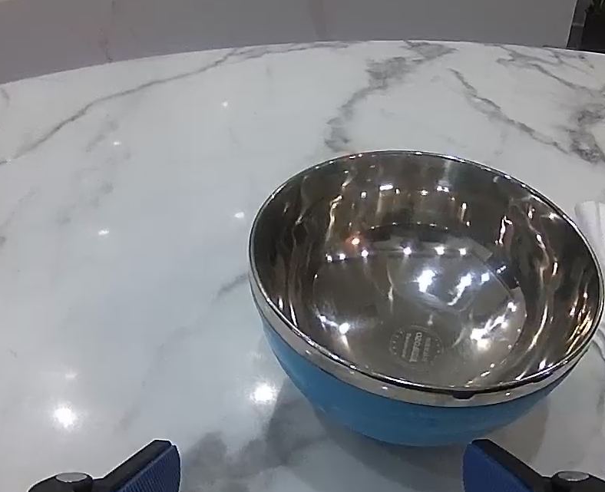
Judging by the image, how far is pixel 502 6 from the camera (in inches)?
57.44

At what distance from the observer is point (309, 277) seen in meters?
0.22

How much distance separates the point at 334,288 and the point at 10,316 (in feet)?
0.55

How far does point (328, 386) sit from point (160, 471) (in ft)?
0.22

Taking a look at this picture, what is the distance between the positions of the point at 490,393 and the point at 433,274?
0.293 ft

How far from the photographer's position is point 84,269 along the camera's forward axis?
294 mm

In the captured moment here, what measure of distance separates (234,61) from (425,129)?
7.99 inches

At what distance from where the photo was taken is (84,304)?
0.27 metres

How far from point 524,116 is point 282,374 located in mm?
328

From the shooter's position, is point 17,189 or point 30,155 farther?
point 30,155

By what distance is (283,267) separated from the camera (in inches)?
8.26

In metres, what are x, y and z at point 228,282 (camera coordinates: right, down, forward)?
(-0.037, 0.018, 0.286)

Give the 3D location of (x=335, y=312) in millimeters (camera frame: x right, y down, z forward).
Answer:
(13, 26, 220)

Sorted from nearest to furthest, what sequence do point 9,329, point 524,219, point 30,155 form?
point 524,219, point 9,329, point 30,155

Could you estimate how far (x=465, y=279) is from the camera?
0.23 meters

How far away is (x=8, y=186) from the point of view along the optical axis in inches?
14.19

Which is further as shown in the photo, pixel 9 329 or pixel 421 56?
pixel 421 56

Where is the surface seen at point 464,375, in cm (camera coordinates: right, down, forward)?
(6.0, 4.7, 20.3)

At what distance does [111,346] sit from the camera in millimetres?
253

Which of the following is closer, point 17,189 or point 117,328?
point 117,328

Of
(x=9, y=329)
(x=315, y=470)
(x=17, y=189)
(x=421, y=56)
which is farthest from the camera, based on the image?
(x=421, y=56)

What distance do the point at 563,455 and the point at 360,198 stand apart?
138 millimetres

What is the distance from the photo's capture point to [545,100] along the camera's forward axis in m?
0.48
